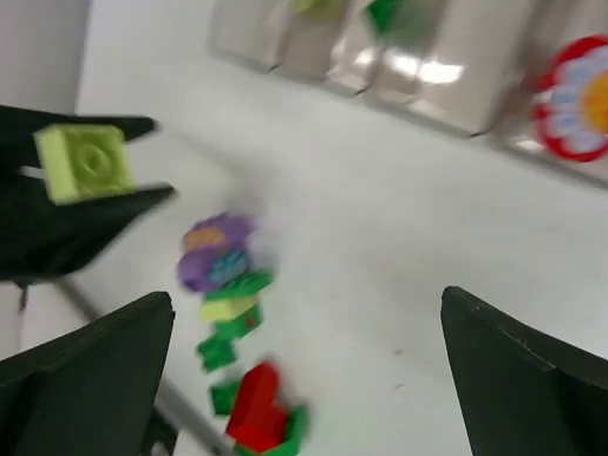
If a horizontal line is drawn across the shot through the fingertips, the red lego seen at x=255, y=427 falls below it.
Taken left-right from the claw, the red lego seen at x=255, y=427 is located 5.0cm left.
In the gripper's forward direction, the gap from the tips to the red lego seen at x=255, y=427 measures 4.7cm.
